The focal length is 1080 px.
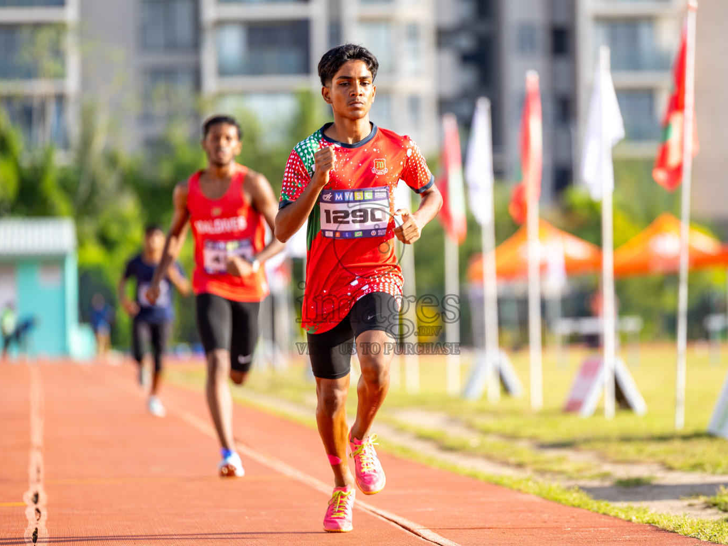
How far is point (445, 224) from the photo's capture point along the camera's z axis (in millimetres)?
16938

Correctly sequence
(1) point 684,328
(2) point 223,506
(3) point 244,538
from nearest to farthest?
(3) point 244,538 < (2) point 223,506 < (1) point 684,328

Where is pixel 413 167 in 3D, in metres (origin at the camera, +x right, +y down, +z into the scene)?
(0.24, -0.51, 5.24)

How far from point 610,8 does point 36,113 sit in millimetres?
27371

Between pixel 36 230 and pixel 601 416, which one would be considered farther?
pixel 36 230

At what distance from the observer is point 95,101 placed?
4857 cm

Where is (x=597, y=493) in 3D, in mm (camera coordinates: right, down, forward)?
(1500, 1416, 6926)

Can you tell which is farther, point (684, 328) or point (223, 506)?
point (684, 328)

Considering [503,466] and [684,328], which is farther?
[684,328]

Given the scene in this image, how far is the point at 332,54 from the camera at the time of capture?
507 cm

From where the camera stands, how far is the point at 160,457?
28.1ft

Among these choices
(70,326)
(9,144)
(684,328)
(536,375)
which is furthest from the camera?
(9,144)

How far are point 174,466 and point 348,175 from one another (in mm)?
3787

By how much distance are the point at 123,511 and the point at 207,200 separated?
2290 millimetres

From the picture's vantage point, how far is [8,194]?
40395mm

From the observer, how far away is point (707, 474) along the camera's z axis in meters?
7.49

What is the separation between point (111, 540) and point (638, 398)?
866 cm

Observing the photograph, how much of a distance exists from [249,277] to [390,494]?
175 centimetres

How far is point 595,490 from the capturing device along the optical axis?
7078 millimetres

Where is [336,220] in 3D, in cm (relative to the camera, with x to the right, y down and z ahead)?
(-13, -25, 507)

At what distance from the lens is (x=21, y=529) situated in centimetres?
539

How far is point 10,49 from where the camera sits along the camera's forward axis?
52.7m

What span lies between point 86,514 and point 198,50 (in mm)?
50071
